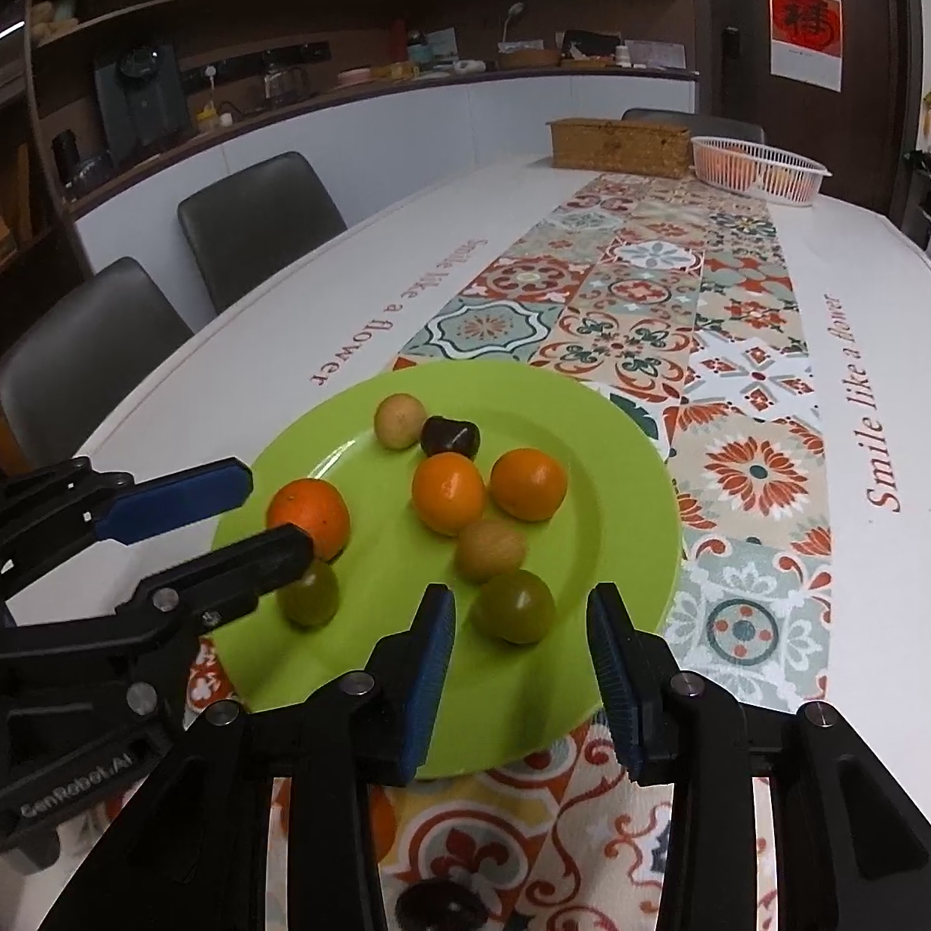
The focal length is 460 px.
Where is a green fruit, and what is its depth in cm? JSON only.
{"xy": [516, 607], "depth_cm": 15.5}
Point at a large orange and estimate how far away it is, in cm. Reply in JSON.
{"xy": [311, 505], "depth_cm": 18.3}
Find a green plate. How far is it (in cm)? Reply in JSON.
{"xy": [507, 702], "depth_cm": 14.3}
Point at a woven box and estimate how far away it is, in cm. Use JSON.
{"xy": [583, 143], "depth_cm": 69.1}
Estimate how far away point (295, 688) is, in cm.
14.8
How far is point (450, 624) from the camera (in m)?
0.112
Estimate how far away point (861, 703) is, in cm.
13.4
